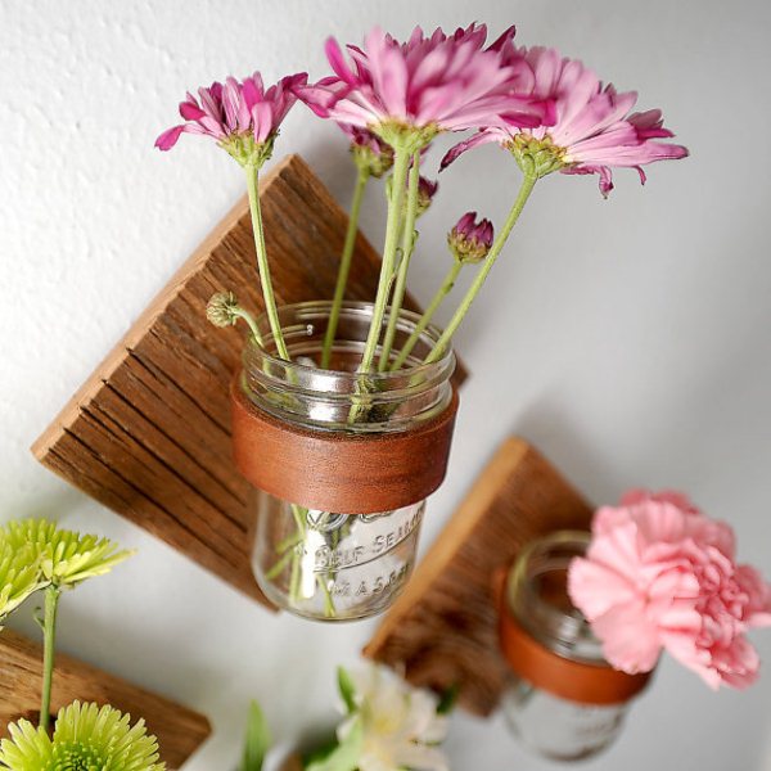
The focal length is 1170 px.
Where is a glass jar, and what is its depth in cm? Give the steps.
Pixel: (339, 461)
Edge pixels: (329, 618), (350, 302)
Span in the image = sqrt((350 - 329)^2 + (618 - 302)^2) = 317 px
Physical span: about 12.6 cm
Distance = focal length * physical span / span in the image = 1170 * 12.6 / 317 = 46.5 cm
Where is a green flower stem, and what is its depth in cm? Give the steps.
Pixel: (387, 256)
Edge pixels: (369, 372), (402, 143)
Span in the image = sqrt((402 - 369)^2 + (372 - 143)^2) = 231 px
Physical span: about 8.1 cm
Distance = focal length * physical span / span in the image = 1170 * 8.1 / 231 = 41.0 cm
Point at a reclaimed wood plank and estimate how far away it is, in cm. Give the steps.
Pixel: (190, 375)
Edge pixels: (125, 514), (310, 171)
Span in the image = sqrt((310 - 125)^2 + (514 - 171)^2) = 390 px
Physical span: about 17.2 cm
Distance = focal length * physical span / span in the image = 1170 * 17.2 / 390 = 51.6 cm
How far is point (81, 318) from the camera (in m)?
0.498
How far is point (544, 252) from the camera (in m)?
0.606
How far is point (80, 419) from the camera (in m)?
0.494
